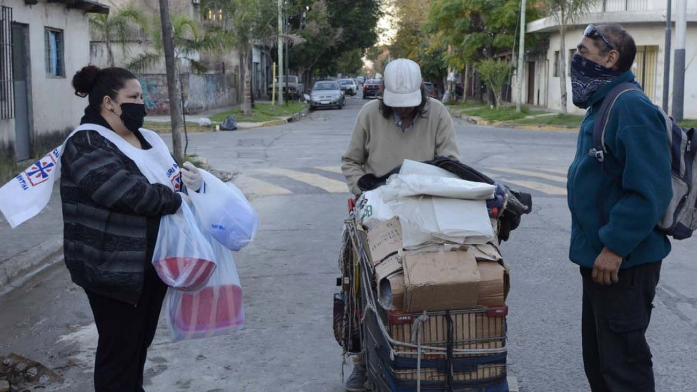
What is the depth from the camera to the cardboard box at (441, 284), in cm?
313.3
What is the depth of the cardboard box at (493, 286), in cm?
319.3
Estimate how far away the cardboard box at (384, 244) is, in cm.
334.4
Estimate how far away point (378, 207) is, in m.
3.574
